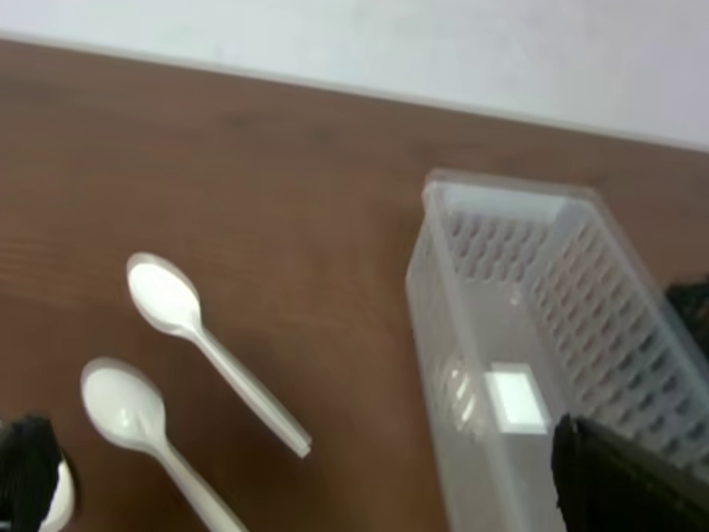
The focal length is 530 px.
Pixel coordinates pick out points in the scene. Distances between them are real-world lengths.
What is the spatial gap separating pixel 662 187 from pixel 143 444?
59.2 cm

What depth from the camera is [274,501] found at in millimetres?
284

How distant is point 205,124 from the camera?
504mm

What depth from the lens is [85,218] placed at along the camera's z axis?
38.6 centimetres

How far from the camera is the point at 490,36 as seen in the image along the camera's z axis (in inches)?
22.30

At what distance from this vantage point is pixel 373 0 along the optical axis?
529 millimetres

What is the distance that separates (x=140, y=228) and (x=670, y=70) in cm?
58.3

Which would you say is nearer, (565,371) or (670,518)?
(670,518)

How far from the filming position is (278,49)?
561mm

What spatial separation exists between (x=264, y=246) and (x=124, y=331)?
0.126 metres

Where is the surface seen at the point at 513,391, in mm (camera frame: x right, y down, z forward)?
(106, 85, 372)

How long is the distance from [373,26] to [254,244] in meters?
0.288

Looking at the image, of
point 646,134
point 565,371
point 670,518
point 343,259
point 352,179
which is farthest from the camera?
point 646,134

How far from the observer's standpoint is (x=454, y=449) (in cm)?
29.0

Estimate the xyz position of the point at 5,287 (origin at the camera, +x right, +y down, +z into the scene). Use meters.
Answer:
(-0.233, 0.014, 0.330)

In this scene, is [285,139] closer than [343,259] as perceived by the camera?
No

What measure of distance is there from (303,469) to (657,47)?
0.570 meters

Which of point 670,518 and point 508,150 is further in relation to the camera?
point 508,150

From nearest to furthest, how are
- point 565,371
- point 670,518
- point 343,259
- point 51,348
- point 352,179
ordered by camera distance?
1. point 670,518
2. point 51,348
3. point 565,371
4. point 343,259
5. point 352,179

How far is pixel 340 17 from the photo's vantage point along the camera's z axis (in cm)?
53.8

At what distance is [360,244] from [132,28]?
1.145 feet

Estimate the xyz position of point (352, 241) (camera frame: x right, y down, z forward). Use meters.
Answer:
(-0.003, -0.020, 0.439)

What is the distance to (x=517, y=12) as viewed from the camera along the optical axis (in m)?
0.548
